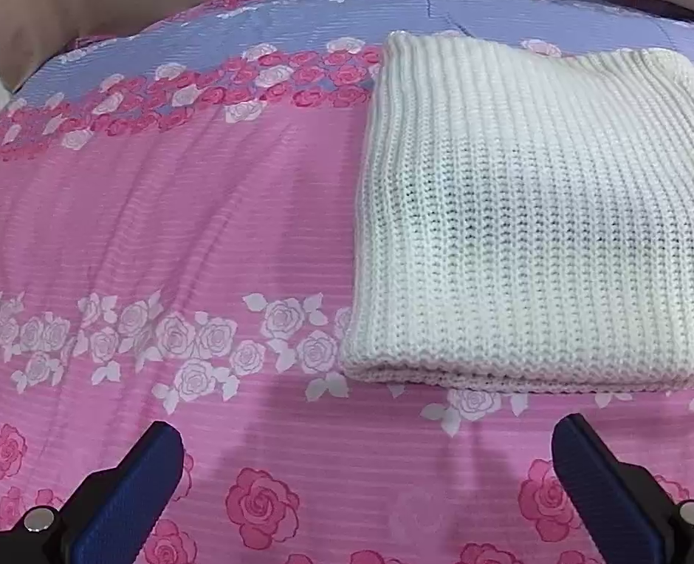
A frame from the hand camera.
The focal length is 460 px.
Q: What is the distance between the camera and the spot at (108, 182)?
A: 33.7 cm
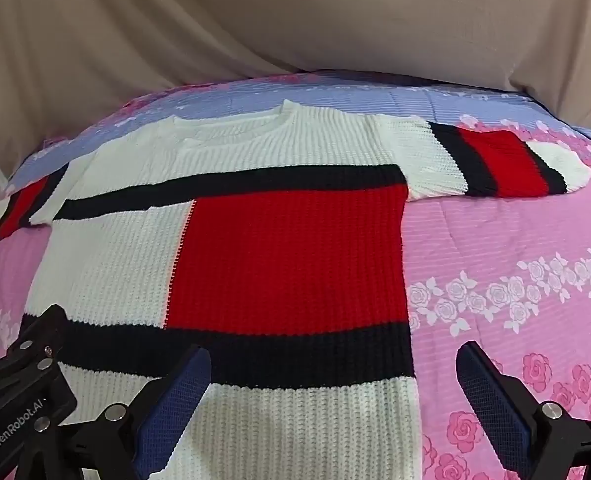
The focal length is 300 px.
Q: What is the distance between the camera and the spot at (584, 207)?
A: 30.8 cm
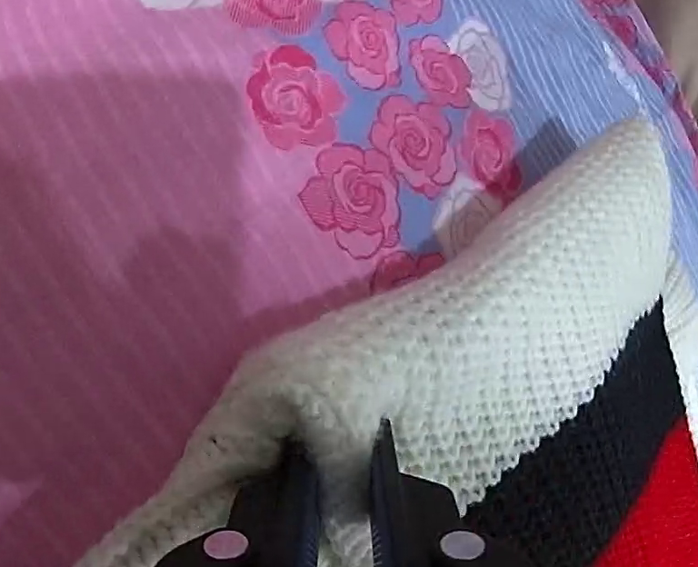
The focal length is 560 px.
Q: What is the distance between the camera and the spot at (295, 120)?
A: 14.6 cm
